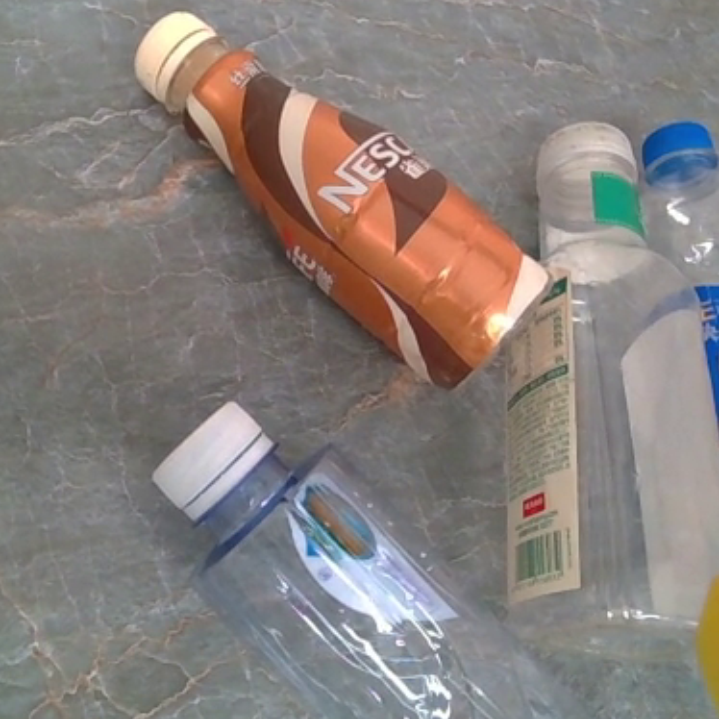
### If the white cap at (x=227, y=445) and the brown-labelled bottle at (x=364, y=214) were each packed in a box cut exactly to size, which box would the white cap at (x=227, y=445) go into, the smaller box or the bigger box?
the smaller box

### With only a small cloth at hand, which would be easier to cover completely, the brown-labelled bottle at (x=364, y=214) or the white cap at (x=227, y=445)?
the white cap

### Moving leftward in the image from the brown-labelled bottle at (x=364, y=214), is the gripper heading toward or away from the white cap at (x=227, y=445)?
toward

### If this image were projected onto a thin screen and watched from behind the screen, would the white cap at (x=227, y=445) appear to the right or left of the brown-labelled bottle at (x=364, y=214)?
right

